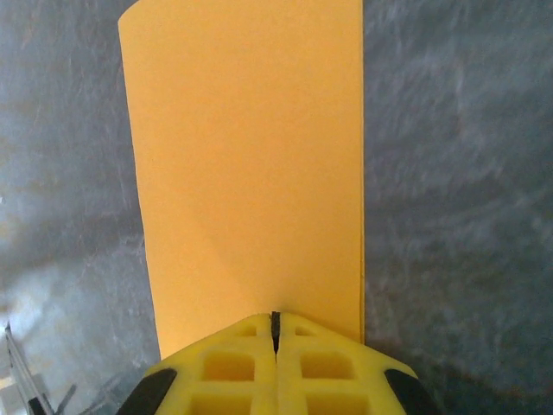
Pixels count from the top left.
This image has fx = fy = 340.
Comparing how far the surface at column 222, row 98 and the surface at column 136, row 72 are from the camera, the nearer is the surface at column 222, row 98.
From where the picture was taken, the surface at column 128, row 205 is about 156 millimeters away.
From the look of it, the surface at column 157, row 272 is 144 millimeters from the camera.
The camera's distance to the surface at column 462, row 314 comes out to 62 millimeters.
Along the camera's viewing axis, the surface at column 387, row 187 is 68 millimeters out.
